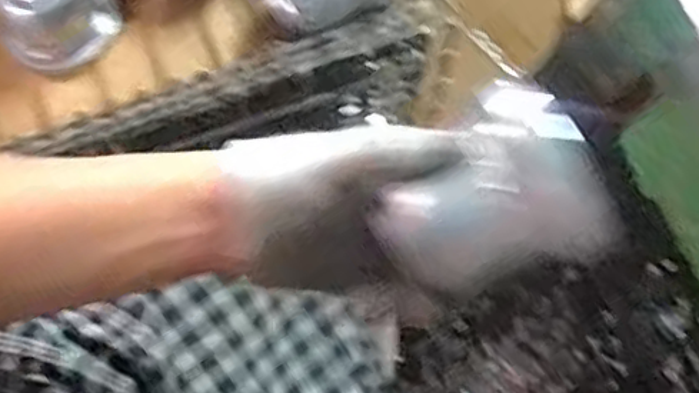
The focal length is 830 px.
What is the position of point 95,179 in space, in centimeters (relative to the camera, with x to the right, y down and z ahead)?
(-12.2, -0.8, 39.6)

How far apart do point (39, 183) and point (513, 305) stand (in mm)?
797

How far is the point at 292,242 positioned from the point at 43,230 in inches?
4.61

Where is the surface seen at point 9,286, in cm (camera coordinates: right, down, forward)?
(-16.4, 4.3, 39.7)

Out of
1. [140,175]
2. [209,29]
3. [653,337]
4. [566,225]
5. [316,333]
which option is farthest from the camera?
[653,337]

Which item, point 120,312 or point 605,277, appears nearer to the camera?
point 120,312

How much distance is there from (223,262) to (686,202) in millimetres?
297

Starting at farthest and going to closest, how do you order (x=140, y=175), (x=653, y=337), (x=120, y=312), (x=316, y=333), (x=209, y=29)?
(x=653, y=337), (x=209, y=29), (x=316, y=333), (x=120, y=312), (x=140, y=175)

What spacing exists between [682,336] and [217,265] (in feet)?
2.837

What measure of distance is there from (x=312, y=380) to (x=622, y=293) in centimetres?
66.3

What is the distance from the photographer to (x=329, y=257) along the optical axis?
39.4 cm

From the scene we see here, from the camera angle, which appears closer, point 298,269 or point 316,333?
point 298,269

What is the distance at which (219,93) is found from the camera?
634 millimetres

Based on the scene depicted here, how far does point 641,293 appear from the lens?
112.8cm

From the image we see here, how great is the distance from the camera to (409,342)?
43.47 inches

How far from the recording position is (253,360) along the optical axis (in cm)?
57.2

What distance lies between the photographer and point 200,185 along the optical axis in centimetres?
38.8

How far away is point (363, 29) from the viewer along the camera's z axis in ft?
2.104

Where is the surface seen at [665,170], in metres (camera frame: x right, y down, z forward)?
(0.200, -0.016, 0.534)

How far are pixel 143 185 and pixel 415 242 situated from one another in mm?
131

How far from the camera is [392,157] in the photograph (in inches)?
14.43

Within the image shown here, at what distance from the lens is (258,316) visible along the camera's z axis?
22.70 inches

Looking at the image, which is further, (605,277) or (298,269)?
(605,277)
